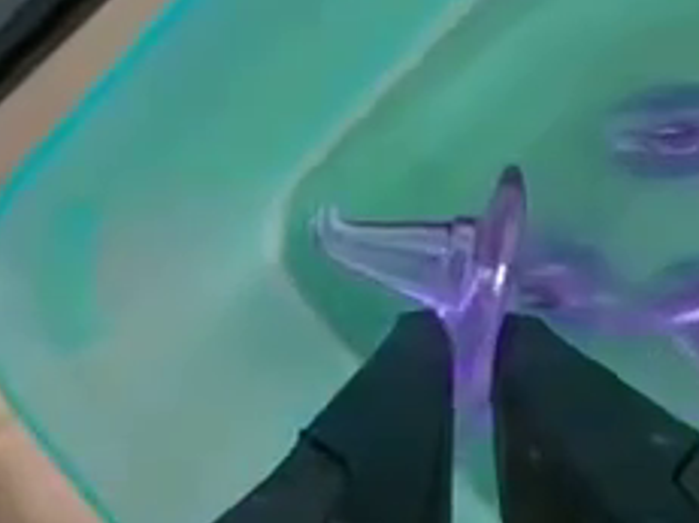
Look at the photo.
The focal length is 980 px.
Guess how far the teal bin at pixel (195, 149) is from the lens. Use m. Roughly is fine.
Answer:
I'd say 0.18 meters.
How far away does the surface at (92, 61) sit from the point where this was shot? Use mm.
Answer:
The depth is 185 millimeters.
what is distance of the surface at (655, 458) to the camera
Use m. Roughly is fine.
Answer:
Approximately 0.07 meters.
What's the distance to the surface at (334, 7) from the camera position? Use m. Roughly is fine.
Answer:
I'd estimate 0.17 meters.
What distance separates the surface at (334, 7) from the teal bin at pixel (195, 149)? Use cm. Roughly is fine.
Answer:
It's about 4 centimeters.
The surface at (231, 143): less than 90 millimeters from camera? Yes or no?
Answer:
No
